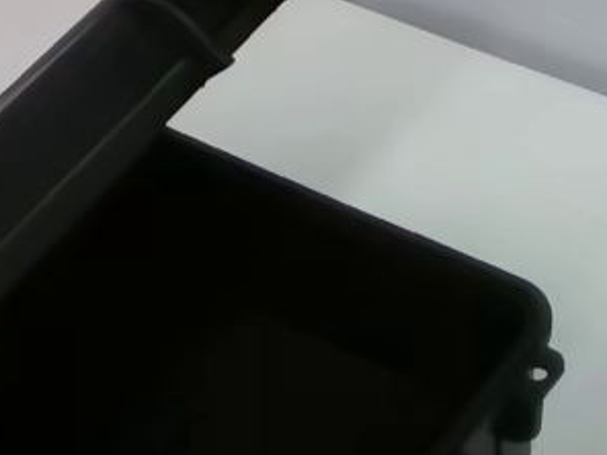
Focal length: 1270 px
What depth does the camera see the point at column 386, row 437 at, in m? 0.495 meters
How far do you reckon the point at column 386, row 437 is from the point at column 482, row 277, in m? 0.100 meters
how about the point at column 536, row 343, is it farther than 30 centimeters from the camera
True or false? true
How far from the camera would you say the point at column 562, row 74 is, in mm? 632 millimeters
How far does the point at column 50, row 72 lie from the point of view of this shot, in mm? 318 millimeters
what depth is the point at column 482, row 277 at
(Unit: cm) 42.4 centimeters
